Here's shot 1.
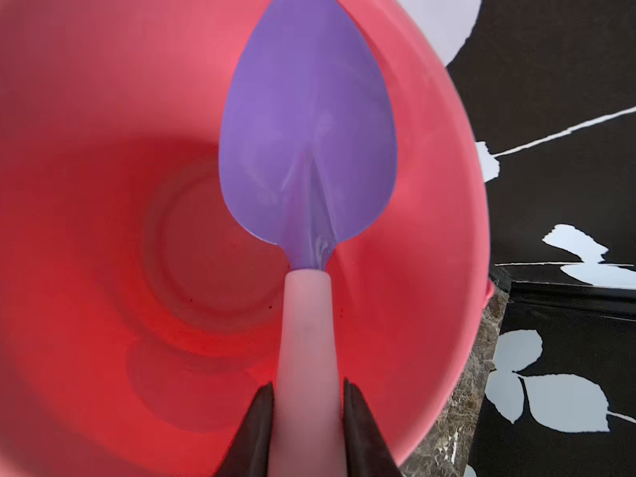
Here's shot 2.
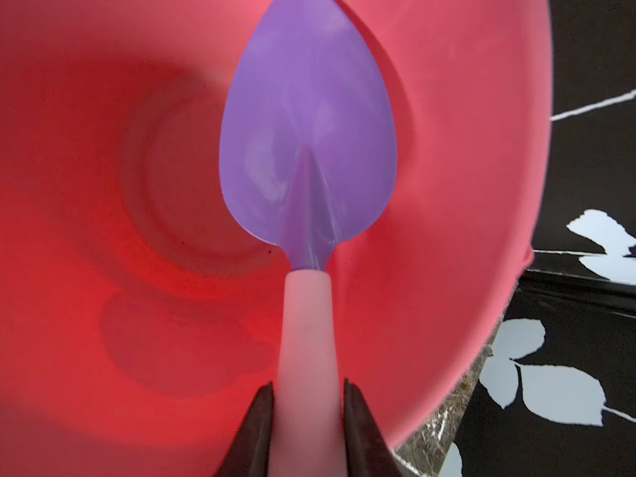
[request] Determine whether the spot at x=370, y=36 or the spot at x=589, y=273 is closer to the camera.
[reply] spot at x=370, y=36
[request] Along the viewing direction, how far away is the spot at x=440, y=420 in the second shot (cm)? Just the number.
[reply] 37.4
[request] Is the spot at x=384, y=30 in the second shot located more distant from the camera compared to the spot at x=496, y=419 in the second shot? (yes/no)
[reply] no
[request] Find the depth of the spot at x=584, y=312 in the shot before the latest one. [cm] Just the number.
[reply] 41.6
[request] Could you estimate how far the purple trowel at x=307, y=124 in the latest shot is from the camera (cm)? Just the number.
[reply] 11.4
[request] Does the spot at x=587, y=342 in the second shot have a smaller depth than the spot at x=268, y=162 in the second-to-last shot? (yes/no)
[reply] no
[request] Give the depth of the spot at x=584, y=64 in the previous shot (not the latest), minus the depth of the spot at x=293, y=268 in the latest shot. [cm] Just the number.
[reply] 7.8
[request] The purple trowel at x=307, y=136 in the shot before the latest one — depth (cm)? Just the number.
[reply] 10.3
